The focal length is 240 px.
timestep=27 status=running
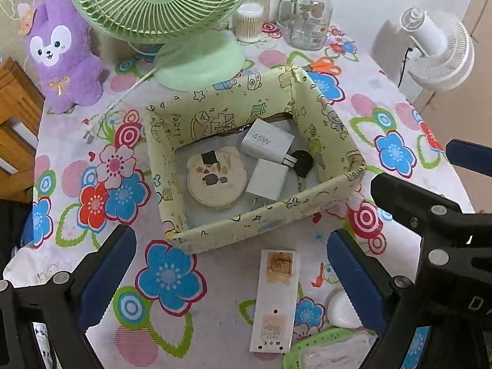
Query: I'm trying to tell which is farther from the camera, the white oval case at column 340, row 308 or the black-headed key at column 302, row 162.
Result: The black-headed key.
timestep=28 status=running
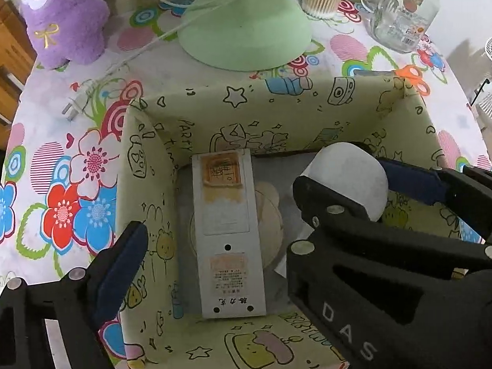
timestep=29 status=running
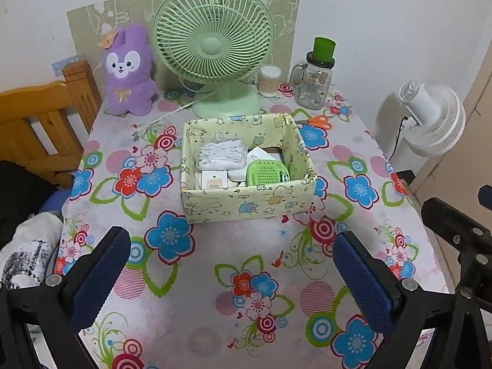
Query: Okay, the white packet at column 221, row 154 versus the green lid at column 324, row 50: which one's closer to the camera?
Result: The white packet.
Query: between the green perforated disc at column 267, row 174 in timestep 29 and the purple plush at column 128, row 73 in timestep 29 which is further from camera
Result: The purple plush.
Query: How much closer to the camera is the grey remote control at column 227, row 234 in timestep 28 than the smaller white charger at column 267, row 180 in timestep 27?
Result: 121 millimetres.
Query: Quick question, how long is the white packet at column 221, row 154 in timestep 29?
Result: Around 83 millimetres.
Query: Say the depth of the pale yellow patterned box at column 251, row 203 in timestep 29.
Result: Around 354 millimetres.
